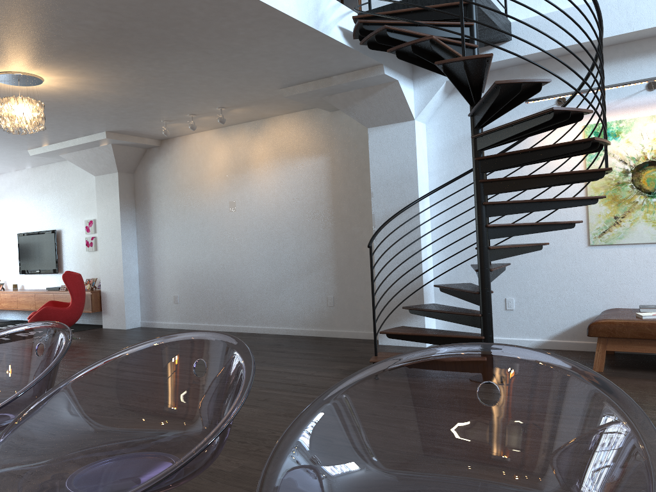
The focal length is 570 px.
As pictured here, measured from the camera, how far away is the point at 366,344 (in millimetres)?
6685

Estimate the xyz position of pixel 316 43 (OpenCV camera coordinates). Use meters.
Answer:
(-0.11, -1.80, 5.04)

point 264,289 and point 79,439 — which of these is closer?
point 79,439

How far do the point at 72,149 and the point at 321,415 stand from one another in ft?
30.0

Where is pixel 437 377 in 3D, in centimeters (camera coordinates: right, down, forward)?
(19, 22, 97)

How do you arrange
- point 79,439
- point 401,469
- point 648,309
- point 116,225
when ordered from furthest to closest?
point 116,225 → point 648,309 → point 79,439 → point 401,469

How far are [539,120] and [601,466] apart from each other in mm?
3628

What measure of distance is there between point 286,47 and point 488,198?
2708mm

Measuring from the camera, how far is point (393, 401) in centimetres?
97

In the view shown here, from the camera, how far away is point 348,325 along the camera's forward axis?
7.23m

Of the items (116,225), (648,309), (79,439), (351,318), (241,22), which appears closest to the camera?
(79,439)

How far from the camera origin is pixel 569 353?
5621 millimetres

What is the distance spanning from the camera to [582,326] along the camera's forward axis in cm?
573

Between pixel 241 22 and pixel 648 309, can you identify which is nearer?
pixel 241 22

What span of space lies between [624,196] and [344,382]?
5.38m

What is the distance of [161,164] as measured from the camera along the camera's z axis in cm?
904

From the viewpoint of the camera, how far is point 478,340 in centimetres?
479

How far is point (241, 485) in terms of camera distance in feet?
9.46

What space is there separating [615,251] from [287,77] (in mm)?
3760

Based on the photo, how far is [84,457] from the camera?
45.2 inches

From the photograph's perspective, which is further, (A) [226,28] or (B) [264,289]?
(B) [264,289]

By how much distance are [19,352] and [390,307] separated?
520 cm

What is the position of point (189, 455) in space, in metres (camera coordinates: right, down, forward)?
(-0.22, 0.33, 0.89)
